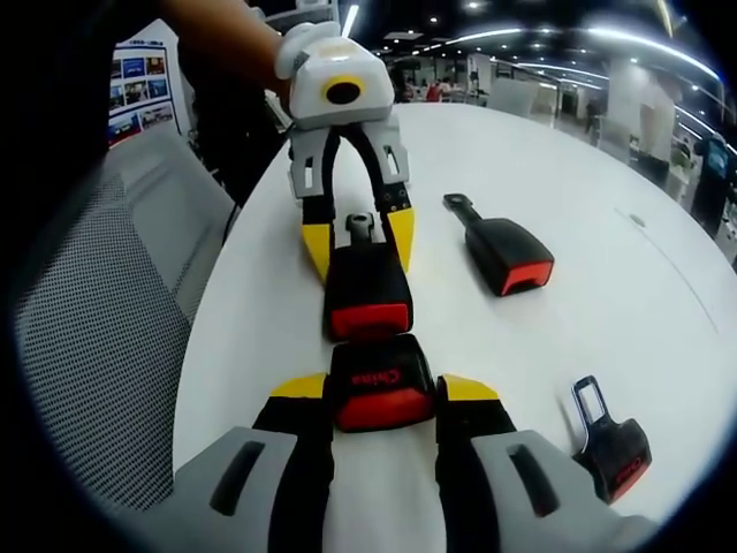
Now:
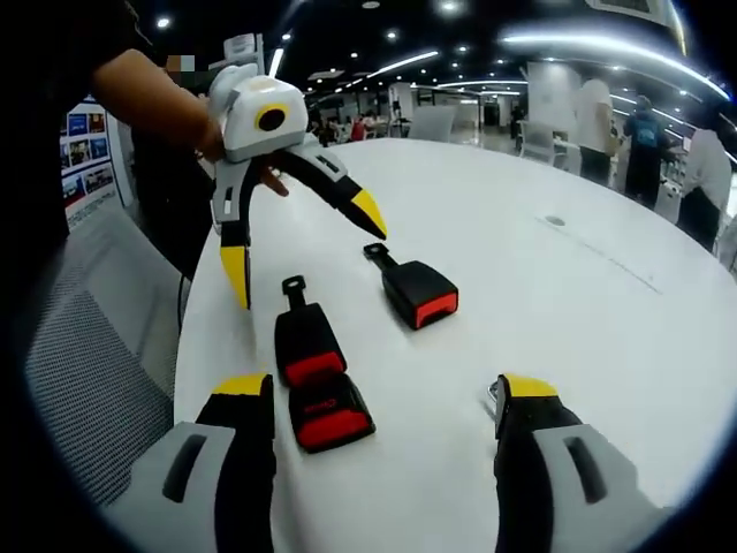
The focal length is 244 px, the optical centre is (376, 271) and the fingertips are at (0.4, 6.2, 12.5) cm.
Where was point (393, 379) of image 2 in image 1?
[467, 351]
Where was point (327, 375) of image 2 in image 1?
[388, 331]
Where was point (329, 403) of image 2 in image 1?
[390, 377]
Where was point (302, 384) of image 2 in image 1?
[352, 336]
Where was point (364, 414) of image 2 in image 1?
[432, 395]
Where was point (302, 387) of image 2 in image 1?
[352, 341]
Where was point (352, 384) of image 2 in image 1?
[421, 351]
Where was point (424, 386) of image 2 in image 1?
[501, 366]
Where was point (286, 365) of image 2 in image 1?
[334, 310]
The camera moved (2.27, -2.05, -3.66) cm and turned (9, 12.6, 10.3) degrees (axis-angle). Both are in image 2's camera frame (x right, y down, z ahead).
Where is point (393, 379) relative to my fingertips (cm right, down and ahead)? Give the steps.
Same point in image 1: (467, 351)
Lens distortion: too large to triangulate
Depth by eye: about 17.5 cm
Right of the camera: about 1.3 cm
Down from the camera: about 8.3 cm
From the fingertips = (right, down, depth) - fingertips = (1.3, 8.3, 17.5) - (0.4, 6.2, 12.5) = (0.9, 2.1, 5.0) cm
Would the fingertips close on that exact spot? no
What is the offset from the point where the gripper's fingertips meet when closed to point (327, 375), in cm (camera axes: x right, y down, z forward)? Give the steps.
Same point in image 1: (388, 331)
Lens distortion: too large to triangulate
Depth by eye: about 16.2 cm
Right of the camera: about -3.5 cm
Down from the camera: about 7.4 cm
From the fingertips = (right, down, depth) - fingertips = (-3.5, 7.4, 16.2) - (0.4, 6.2, 12.5) = (-3.9, 1.2, 3.7) cm
Would the fingertips close on that exact spot? no
